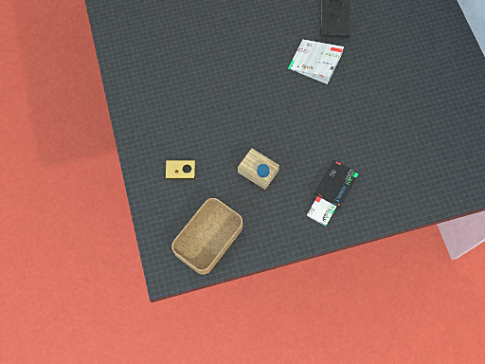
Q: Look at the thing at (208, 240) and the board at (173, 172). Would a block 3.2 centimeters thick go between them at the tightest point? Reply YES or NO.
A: YES
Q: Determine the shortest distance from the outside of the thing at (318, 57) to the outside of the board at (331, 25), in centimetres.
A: 2.4 centimeters
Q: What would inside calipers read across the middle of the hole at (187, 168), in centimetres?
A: 2.0 centimeters
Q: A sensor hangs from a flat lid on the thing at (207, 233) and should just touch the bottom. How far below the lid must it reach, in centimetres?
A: 3.1 centimeters
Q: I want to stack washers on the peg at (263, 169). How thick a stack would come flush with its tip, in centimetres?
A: 1.1 centimeters
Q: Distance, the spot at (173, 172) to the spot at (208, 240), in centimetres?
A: 16.3 centimeters
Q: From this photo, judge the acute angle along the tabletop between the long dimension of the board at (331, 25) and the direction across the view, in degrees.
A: 86 deg
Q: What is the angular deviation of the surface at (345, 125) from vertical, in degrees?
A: 90 deg
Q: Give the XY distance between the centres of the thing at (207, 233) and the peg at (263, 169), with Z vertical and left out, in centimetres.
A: 17.2 centimeters
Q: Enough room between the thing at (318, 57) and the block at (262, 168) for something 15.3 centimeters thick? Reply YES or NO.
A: YES
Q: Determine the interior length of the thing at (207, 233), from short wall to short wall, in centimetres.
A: 13.2 centimeters
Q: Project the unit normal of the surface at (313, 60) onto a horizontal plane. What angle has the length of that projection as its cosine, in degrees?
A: 72 deg
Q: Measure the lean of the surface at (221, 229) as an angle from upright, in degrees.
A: 90 deg
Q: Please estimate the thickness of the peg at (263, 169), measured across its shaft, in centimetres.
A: 2.6 centimeters
